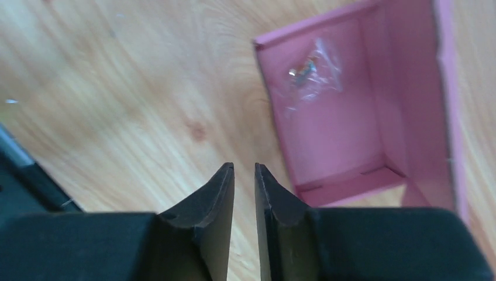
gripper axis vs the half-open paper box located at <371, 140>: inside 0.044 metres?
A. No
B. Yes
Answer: A
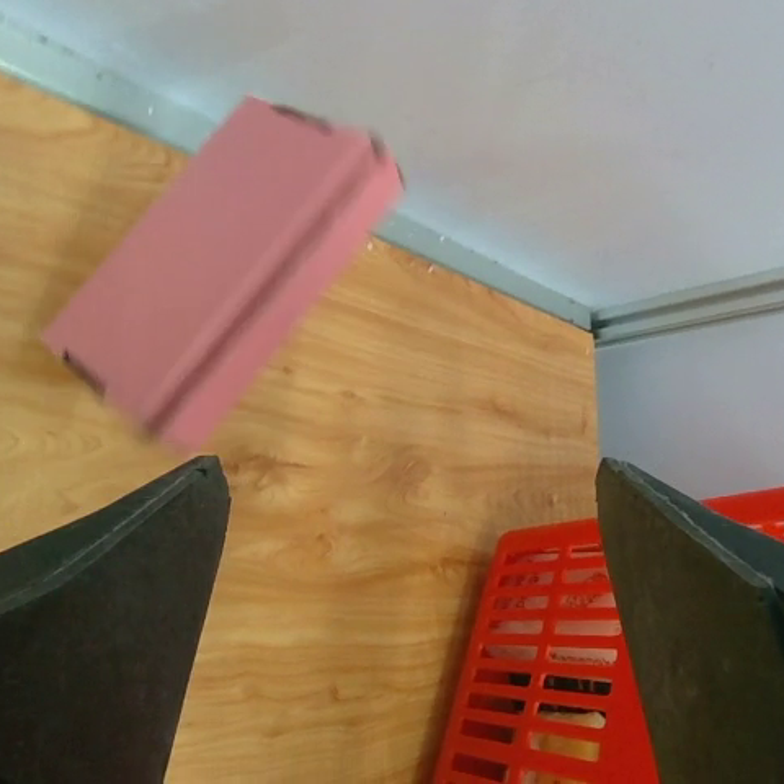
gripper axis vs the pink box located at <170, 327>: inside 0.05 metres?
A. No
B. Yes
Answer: A
